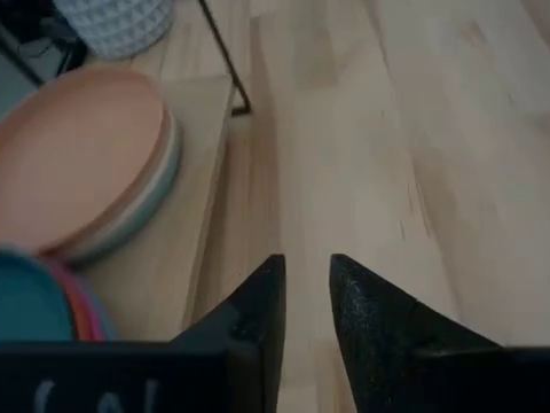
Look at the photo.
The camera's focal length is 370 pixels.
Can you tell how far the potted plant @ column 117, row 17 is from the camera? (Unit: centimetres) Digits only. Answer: 47.0
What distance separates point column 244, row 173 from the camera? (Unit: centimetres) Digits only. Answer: 31.9
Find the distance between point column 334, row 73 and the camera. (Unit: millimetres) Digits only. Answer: 360
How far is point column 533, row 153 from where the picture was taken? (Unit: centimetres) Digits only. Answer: 26.4
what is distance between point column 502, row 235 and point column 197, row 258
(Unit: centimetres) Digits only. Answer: 20.1
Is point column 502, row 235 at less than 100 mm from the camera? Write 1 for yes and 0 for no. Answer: 0
